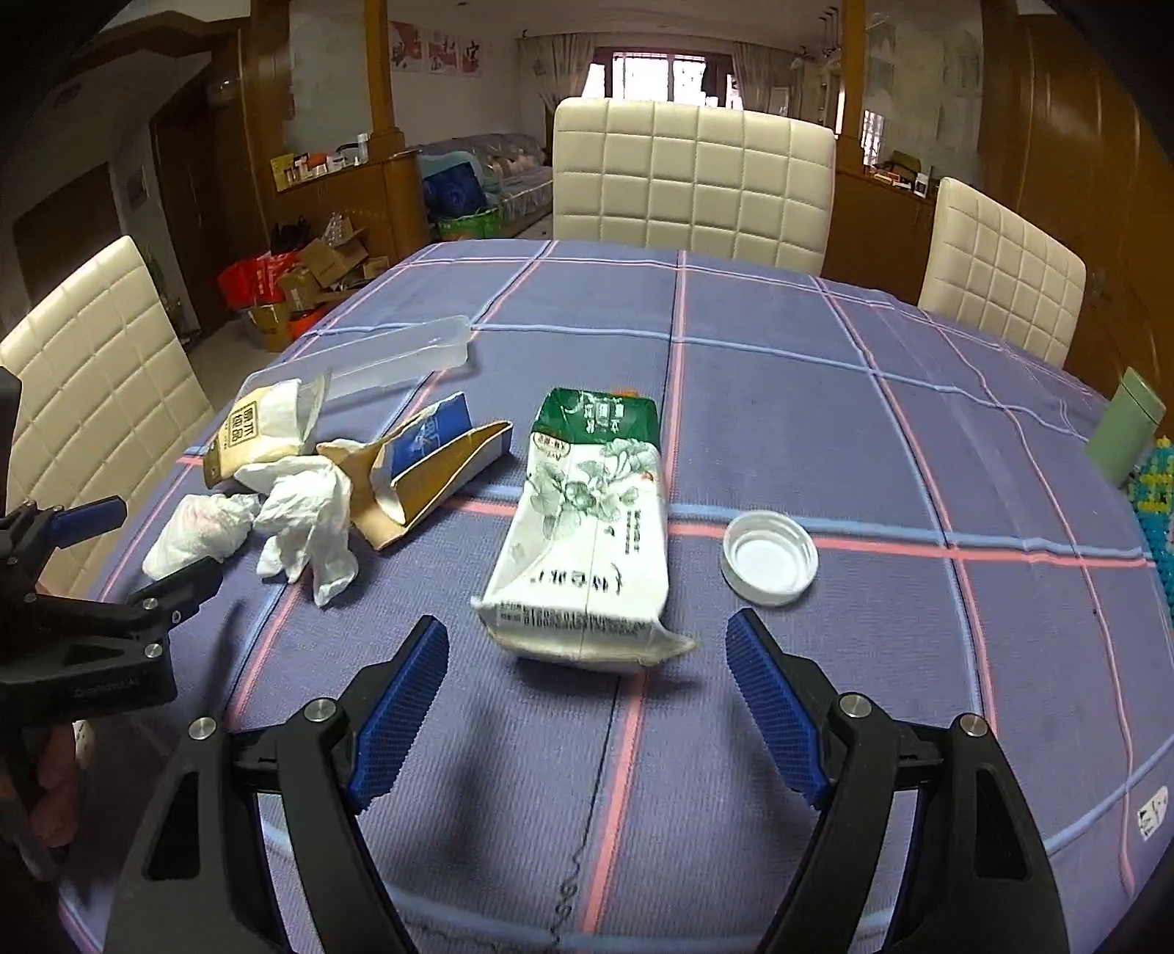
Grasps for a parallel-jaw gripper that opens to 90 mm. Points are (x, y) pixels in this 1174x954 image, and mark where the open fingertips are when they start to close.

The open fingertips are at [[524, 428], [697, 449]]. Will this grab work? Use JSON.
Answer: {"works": false, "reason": "off_balance"}

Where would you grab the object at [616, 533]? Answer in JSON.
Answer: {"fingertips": [[489, 535], [702, 549]]}

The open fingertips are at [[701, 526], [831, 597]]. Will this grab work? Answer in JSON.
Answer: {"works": true}

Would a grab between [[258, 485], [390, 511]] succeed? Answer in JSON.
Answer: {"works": false, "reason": "slips"}

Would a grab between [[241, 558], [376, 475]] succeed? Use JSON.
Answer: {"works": false, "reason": "blocked"}

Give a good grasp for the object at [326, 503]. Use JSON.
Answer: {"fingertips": [[259, 543], [382, 533]]}

